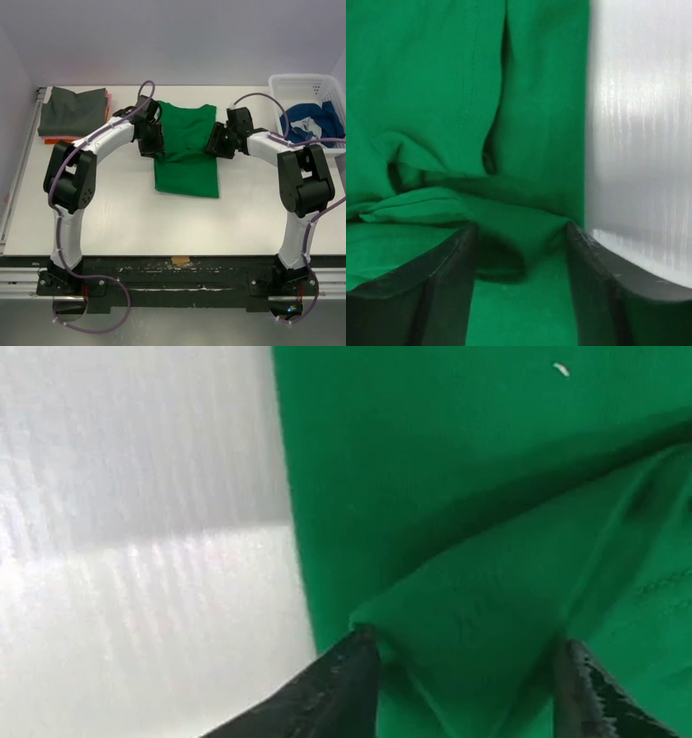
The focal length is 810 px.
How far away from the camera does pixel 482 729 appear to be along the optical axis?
159 mm

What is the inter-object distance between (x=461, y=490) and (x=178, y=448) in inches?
2.17

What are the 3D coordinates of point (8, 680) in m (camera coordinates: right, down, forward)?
(-0.066, 0.028, 0.180)

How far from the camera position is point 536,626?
6.06 inches

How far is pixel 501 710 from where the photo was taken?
0.158 metres

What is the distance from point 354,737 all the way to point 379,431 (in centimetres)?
6.2

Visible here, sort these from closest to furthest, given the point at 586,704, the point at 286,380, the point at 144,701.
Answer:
the point at 586,704
the point at 286,380
the point at 144,701

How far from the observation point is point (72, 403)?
6.09 inches

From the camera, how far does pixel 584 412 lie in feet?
0.516

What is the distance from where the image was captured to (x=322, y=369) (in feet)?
0.497

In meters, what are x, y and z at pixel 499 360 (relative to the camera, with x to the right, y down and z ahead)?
(0.029, -0.035, 0.152)

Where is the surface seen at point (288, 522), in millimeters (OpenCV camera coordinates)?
(-11, -4, 172)

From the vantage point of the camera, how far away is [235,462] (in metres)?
0.164

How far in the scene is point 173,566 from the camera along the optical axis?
173mm

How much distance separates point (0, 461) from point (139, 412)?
0.083 ft

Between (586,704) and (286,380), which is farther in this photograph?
(286,380)

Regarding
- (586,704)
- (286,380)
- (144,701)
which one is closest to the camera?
(586,704)

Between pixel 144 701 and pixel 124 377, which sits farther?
pixel 144 701

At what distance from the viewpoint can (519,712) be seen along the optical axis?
160 mm

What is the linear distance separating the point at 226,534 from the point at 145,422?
28 millimetres

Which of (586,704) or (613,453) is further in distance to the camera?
(613,453)

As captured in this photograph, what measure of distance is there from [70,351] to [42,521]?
3.4cm

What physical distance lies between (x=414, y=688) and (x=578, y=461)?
58mm
